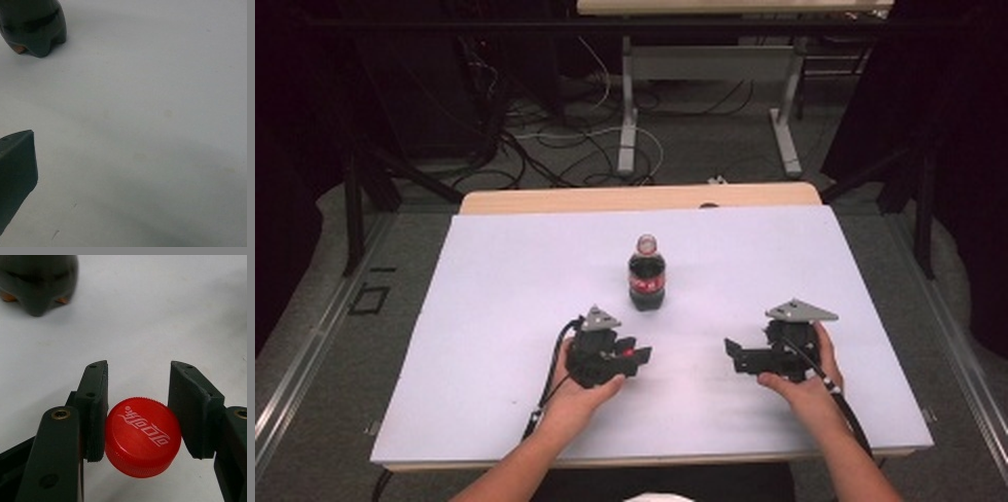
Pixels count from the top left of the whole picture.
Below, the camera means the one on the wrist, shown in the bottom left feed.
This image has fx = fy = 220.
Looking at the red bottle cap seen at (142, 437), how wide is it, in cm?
About 3.0 centimetres
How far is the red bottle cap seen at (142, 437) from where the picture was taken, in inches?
About 3.4 inches
